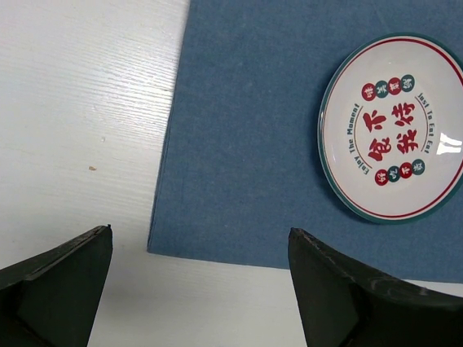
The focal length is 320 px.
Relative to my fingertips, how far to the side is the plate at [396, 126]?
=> Right by 8.3 inches.
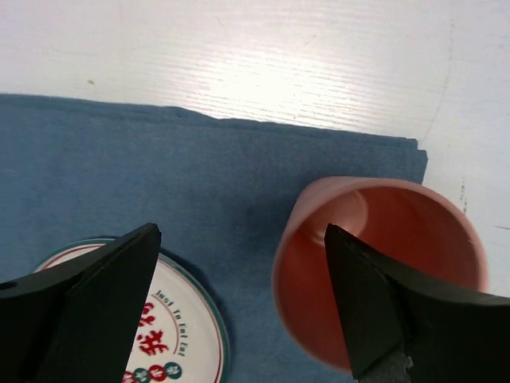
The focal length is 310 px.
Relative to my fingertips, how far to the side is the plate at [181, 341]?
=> Left by 2.4 inches.
